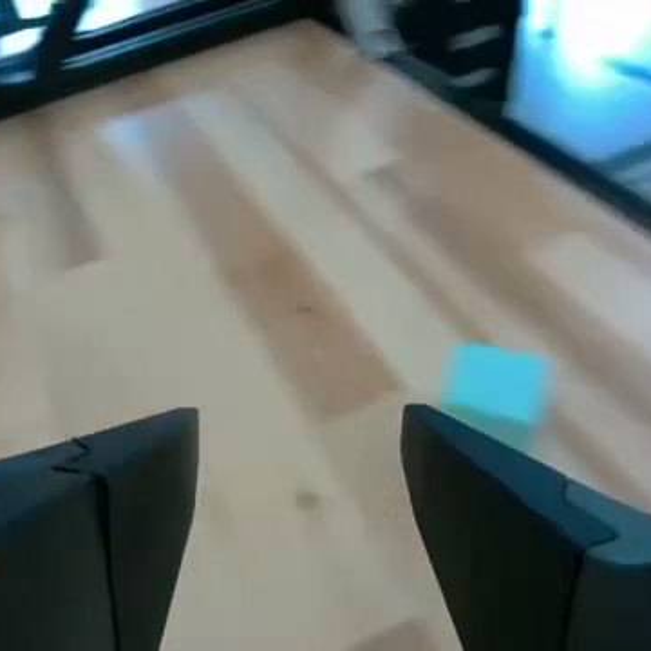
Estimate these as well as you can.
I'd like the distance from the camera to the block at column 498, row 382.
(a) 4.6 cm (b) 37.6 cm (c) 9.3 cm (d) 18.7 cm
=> (d)
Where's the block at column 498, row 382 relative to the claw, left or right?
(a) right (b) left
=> (a)
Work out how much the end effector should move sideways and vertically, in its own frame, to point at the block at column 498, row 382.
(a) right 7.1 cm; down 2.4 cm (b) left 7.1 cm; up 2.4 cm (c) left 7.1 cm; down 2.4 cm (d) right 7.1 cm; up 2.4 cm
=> (a)
